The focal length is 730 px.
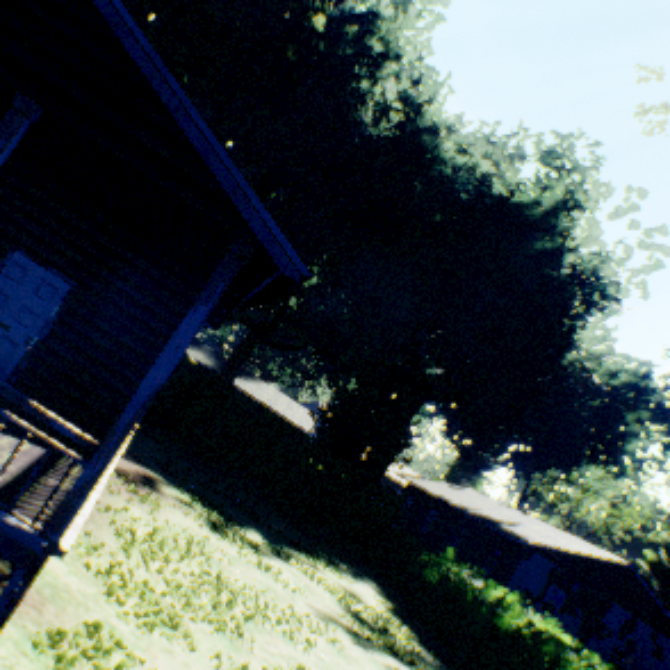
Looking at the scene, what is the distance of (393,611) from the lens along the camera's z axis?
23.3m

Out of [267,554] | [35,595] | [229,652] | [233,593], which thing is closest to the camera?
[35,595]

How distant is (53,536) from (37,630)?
1.49 meters

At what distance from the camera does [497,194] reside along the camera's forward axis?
40616 mm

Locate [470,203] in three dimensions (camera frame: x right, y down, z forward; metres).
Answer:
(7.81, -7.81, 43.30)

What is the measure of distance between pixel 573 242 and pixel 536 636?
28225mm

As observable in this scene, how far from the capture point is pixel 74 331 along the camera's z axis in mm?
11550

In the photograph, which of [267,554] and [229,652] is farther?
[267,554]

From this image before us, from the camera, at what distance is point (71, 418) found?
454 inches

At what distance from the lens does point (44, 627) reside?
7.65 metres

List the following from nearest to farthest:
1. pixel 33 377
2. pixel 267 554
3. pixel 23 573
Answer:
pixel 23 573
pixel 33 377
pixel 267 554

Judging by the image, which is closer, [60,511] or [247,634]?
[60,511]

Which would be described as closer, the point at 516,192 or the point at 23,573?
the point at 23,573

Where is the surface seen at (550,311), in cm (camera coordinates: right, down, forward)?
(1069, -132, 3765)

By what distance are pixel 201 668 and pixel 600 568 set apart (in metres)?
35.5

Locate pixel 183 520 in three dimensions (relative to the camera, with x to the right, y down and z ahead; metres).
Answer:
(-3.57, 4.28, 16.89)

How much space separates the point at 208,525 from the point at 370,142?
29730mm

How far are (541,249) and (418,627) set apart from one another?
22389mm

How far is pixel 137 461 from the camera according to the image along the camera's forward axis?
67.0 feet

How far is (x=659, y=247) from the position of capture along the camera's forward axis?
41.7 metres

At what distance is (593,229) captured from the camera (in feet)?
140

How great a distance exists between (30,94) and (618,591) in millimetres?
41192

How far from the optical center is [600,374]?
1765 inches
